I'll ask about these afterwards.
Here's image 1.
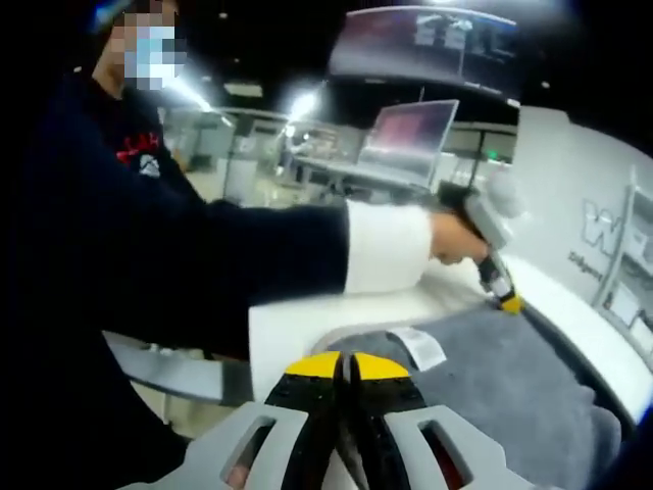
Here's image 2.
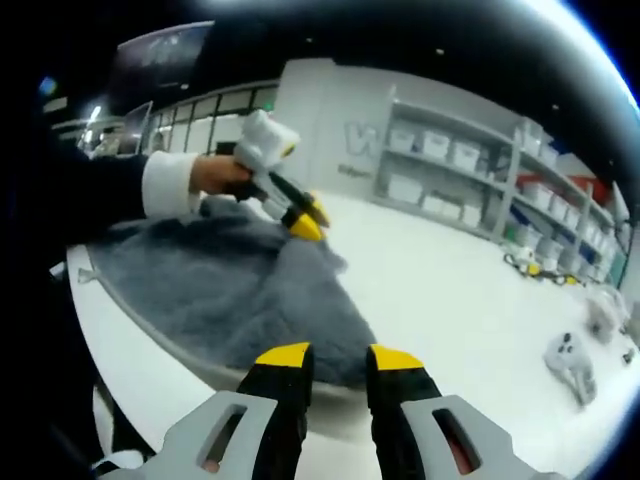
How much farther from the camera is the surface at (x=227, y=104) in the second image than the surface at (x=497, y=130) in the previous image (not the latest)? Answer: 82.7 centimetres
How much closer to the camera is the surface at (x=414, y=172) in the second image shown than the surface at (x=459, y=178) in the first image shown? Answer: 87.3 centimetres
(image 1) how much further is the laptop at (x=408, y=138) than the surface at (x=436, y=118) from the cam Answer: 8.2 centimetres
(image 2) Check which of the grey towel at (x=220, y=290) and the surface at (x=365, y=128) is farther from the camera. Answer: The surface at (x=365, y=128)
